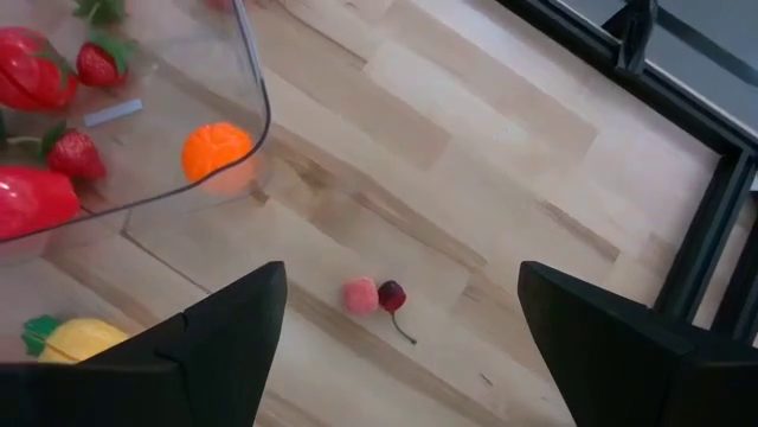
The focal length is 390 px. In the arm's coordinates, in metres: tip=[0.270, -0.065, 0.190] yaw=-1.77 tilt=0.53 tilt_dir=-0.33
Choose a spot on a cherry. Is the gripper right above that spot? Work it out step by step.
Cherry: pixel (392, 297)
Where the gripper would land: (372, 279)
Gap right in the image ≈ 0.014 m
Gap up in the image ≈ -0.014 m
Image right, in the arm's axes = (cos(yaw), sin(yaw)) = (cos(-1.77), sin(-1.77)) = (-0.198, -0.980)
Image up, in the arm's axes = (-sin(yaw), cos(yaw)) = (0.980, -0.198)
Move = gap right × image right + gap up × image up = 0.014 × (-0.198, -0.980) + (-0.014) × (0.980, -0.198) = (-0.016, -0.011) m
Goal = tip + move = (0.270, -0.065) + (-0.016, -0.011) = (0.254, -0.076) m
Distance to move = √((-0.016)² + (-0.011)²) = 0.019 m
Lined up (within 0.02 m)? 0.019 < 0.02, so yes
